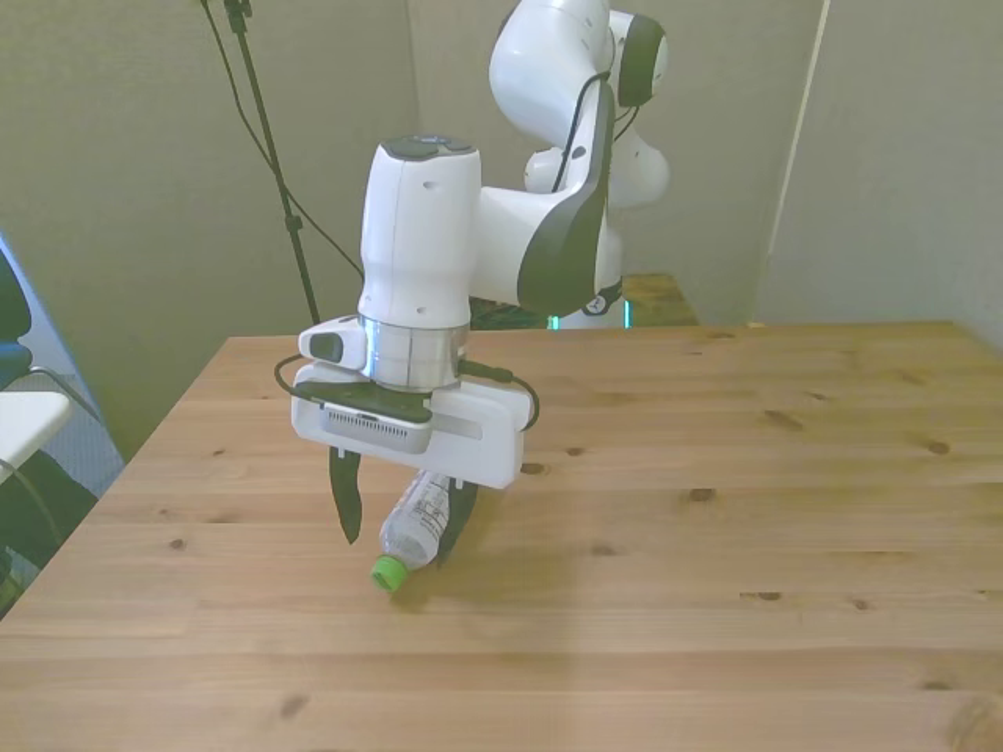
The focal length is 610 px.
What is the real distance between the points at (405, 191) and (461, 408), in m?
0.17
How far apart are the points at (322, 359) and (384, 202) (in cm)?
13.7
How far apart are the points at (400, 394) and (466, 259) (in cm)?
11.5
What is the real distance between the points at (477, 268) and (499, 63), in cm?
24.5
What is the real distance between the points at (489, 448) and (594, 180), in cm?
24.2
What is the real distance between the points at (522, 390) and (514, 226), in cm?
13.0
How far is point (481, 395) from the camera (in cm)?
46.8
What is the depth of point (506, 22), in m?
0.61
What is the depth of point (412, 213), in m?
0.41
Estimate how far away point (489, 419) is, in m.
0.47
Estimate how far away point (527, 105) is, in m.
0.60
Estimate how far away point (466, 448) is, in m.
0.48
